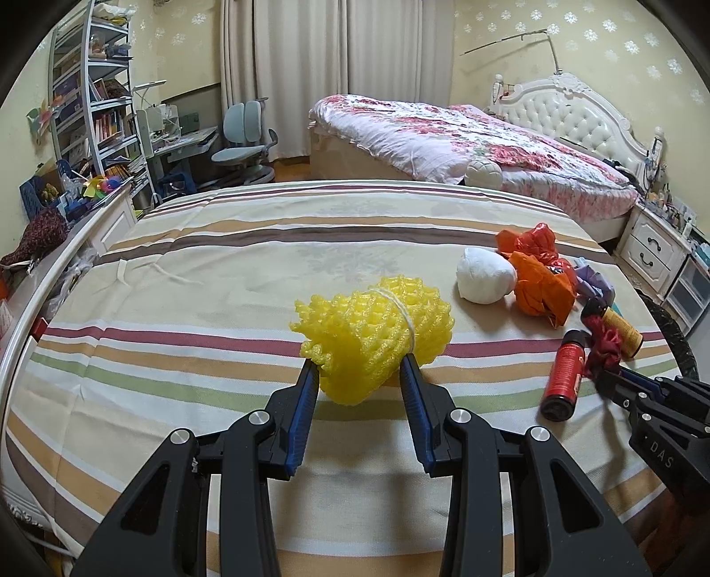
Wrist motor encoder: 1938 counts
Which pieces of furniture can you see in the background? A bed, a nightstand, a desk, a chair and shelves
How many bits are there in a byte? Eight
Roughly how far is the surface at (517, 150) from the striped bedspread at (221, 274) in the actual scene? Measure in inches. 35.9 inches
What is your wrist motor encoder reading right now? 1938 counts
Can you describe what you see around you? I'm looking across a striped cloth in a bedroom, with a yellow foam net bundle between my gripper's fingers and a few small items off to the right. Behind that are a bed with floral bedding, a desk with a chair, a tall shelf and closed curtains.
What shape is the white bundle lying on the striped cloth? Roughly round, like a ball
